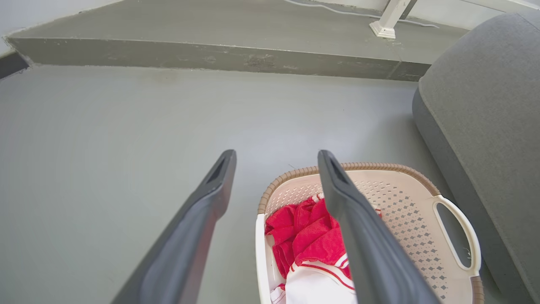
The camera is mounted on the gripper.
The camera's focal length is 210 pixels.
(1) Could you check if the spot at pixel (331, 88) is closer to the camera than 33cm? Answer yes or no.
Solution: no
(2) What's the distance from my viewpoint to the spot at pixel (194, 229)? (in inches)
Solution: 2.7in
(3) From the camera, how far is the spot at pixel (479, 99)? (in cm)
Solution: 35.6cm
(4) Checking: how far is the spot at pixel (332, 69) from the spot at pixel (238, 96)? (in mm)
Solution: 293mm
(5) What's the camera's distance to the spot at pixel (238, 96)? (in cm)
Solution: 53.0cm
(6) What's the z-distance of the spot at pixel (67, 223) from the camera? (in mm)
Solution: 331mm
